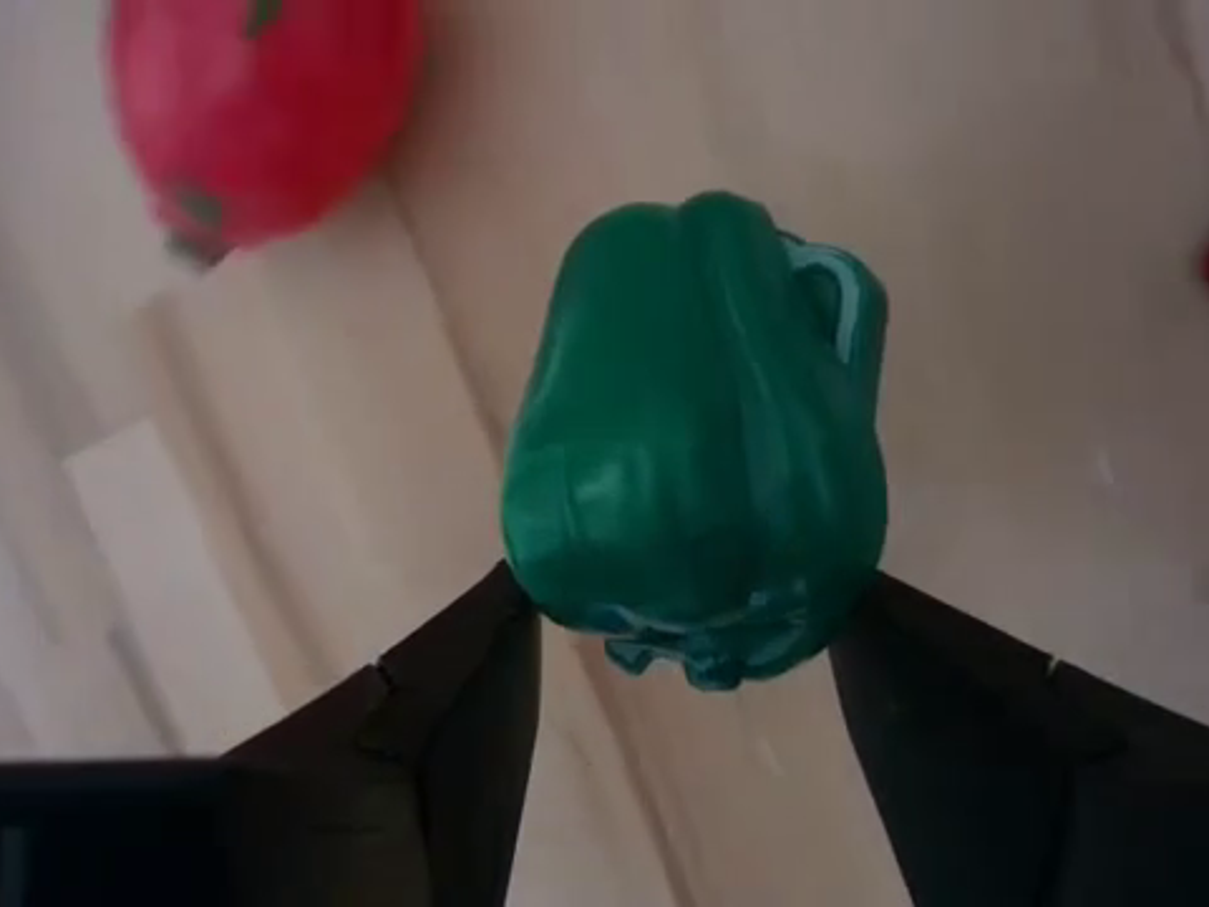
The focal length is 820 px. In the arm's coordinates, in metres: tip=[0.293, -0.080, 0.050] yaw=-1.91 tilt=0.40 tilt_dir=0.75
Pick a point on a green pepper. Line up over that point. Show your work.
Green pepper: at (696, 495)
Where the gripper would land: (685, 603)
Offset right in the image ≈ 0.007 m
Offset up in the image ≈ 0.020 m
Image right, in the arm's axes = (cos(yaw), sin(yaw)) = (cos(-1.91), sin(-1.91)) = (-0.333, -0.943)
Image up, in the arm's axes = (-sin(yaw), cos(yaw)) = (0.943, -0.333)
Move = offset right * image right + offset up * image up = 0.007 * (-0.333, -0.943) + 0.020 * (0.943, -0.333) = (0.017, -0.013) m
Goal = tip + move = (0.293, -0.080) + (0.017, -0.013) = (0.310, -0.093) m
Distance to move = sqrt(0.017^2 + (-0.013)^2) = 0.021 m
Lined up to begin with (within 0.02 m)? 0.021 >= 0.02, so no
